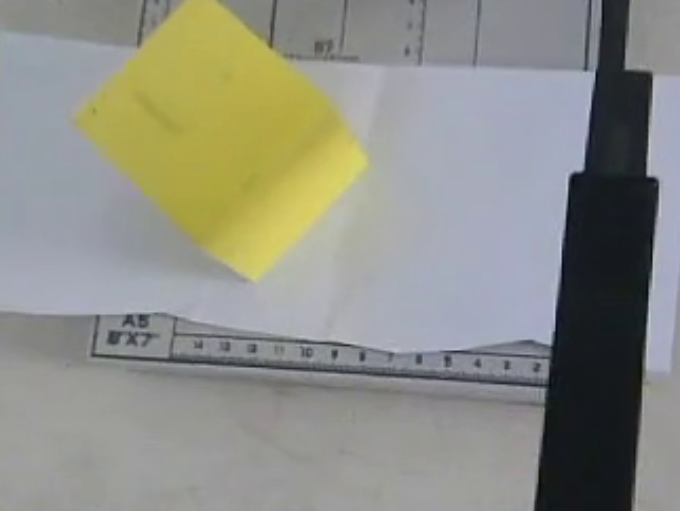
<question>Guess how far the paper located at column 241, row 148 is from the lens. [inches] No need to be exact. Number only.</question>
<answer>13</answer>
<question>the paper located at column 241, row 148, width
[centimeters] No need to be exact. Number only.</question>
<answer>8</answer>
